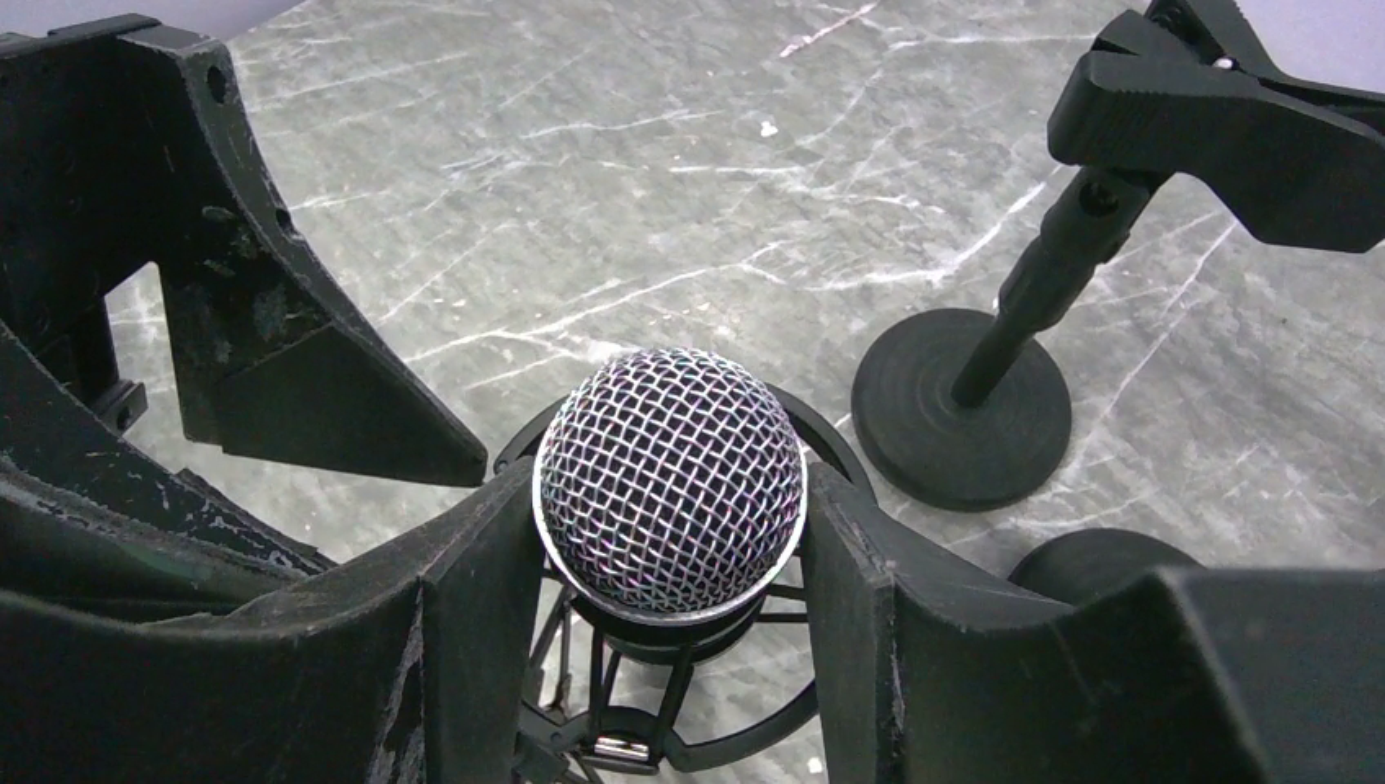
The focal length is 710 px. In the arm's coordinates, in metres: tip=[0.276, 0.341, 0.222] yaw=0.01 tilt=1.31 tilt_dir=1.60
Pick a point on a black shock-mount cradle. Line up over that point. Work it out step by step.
Black shock-mount cradle: pixel (1180, 102)
Spot straight below the gripper: (678, 477)
Error right in the image ≈ 0.118 m
Error up in the image ≈ 0.085 m
Image right, in the arm's axes = (cos(yaw), sin(yaw)) = (cos(0.01), sin(0.01)) = (1.000, 0.010)
Image up, in the arm's axes = (-sin(yaw), cos(yaw)) = (-0.010, 1.000)
Move = error right * image right + error up * image up = 0.118 * (1.000, 0.010) + 0.085 * (-0.010, 1.000) = (0.117, 0.086) m
New position = tip + move = (0.276, 0.341) + (0.117, 0.086) = (0.393, 0.427) m
Distance to move = sqrt(0.117^2 + 0.086^2) = 0.145 m
Lined up to begin with (within 0.02 m)? 0.145 >= 0.02, so no
